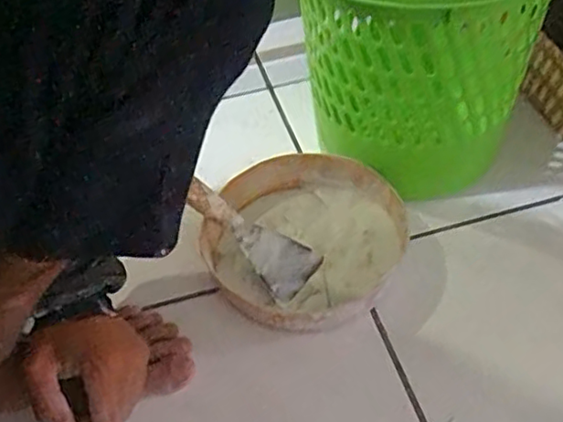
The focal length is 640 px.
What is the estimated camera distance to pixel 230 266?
636 millimetres

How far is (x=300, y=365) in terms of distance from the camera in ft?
1.813

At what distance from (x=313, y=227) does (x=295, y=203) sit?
0.035 metres

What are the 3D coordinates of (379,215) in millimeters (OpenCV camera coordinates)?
(99, 4, 646)

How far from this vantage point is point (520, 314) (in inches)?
23.50

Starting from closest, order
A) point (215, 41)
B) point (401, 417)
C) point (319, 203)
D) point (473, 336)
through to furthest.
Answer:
point (215, 41) < point (401, 417) < point (473, 336) < point (319, 203)

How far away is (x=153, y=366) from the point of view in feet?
1.780

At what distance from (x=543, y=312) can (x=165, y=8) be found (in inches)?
17.36

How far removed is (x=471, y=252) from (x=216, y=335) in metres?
0.263

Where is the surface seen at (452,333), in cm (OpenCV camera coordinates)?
(15.7, 11.3, 58.8)

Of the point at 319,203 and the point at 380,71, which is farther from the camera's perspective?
the point at 319,203

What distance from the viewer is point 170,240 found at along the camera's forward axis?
410 mm

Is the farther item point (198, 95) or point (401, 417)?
point (401, 417)

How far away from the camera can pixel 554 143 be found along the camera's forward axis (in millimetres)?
703

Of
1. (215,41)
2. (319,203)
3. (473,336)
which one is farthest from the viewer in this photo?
(319,203)

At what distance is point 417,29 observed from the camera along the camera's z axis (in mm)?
514

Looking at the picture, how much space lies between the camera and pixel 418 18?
51.0 centimetres

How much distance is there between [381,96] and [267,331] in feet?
0.782

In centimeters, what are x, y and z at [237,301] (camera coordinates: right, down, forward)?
(-4.2, 8.5, 59.9)

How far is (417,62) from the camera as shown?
0.536 metres

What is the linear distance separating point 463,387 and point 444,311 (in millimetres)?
77

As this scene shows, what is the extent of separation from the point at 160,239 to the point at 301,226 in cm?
28.6

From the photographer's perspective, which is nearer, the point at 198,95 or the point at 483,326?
the point at 198,95
